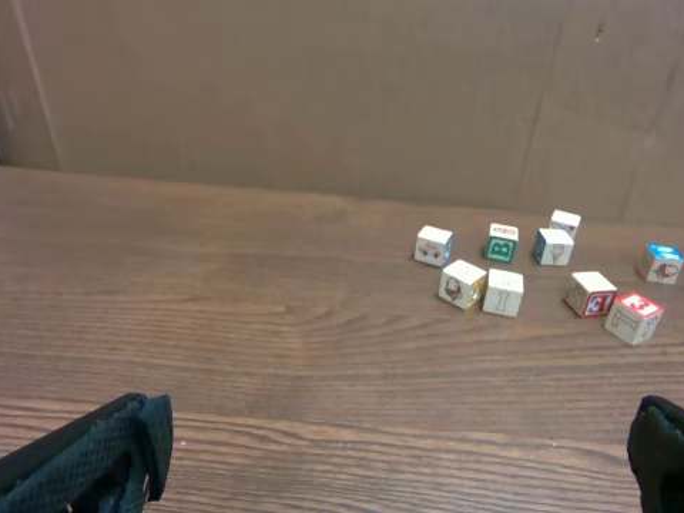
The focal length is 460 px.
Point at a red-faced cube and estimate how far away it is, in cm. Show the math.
Location: (633, 318)
Edges: (611, 307), (654, 328)
Apparent span = sqrt((654 - 611)^2 + (328 - 307)^2) = 48 px
Physical span ≈ 3.8 cm
Depth = focal length * physical span / apparent span = 460 * 3.8 / 48 = 36.4 cm
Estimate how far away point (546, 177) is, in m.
0.597
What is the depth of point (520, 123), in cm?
56.3
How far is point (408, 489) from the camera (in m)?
0.262
